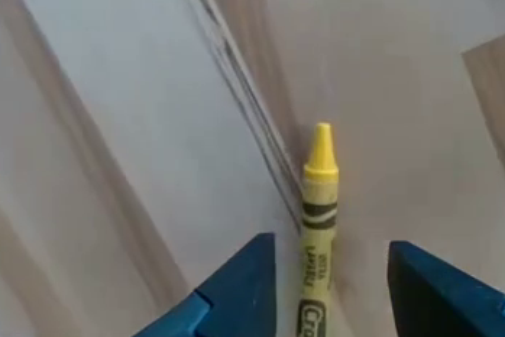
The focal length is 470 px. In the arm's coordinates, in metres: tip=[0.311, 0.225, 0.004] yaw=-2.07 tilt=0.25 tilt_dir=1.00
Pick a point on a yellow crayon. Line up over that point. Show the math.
Yellow crayon: pixel (313, 276)
Spot straight below the gripper: (350, 236)
Gap right in the picture ≈ -0.008 m
Gap up in the picture ≈ -0.010 m
Picture right, in the arm's axes = (cos(yaw), sin(yaw)) = (cos(-2.07), sin(-2.07)) = (-0.479, -0.878)
Picture up, in the arm's axes = (-sin(yaw), cos(yaw)) = (0.878, -0.479)
Move = gap right * picture right + gap up * picture up = -0.008 * (-0.479, -0.878) + (-0.010) * (0.878, -0.479) = (-0.005, 0.012) m
New position = tip + move = (0.311, 0.225) + (-0.005, 0.012) = (0.306, 0.237) m
Length of the move = sqrt((-0.005)^2 + 0.012^2) = 0.013 m
Lined up before the move (within 0.02 m)? 0.013 < 0.02, so yes
